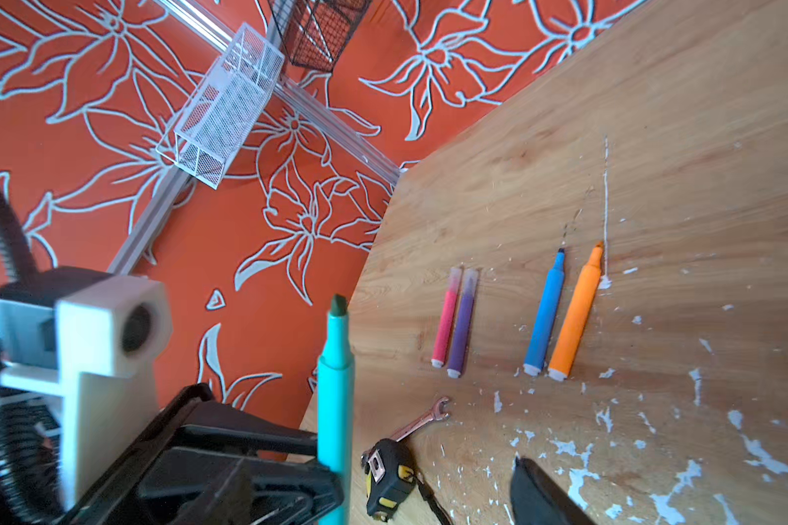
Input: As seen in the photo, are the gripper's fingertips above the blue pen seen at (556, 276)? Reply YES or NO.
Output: NO.
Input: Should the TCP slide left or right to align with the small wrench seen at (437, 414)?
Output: I'm going with right.
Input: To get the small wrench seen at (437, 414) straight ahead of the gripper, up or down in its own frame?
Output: It's down.
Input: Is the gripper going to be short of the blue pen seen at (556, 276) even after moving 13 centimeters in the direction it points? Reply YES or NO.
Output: YES
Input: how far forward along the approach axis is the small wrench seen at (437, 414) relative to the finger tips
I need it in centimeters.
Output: 21.4 centimeters in the pointing direction.
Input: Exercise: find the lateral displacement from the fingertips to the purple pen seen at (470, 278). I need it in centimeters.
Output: 11.9 centimeters to the right.
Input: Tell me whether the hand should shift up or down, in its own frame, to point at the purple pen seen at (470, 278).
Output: Move the gripper down.
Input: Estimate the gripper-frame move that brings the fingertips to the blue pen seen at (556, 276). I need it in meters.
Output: It's 0.172 meters to the right, 0.049 meters down and 0.228 meters forward.
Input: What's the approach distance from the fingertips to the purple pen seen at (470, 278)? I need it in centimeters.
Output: Close to 32.9 centimeters.
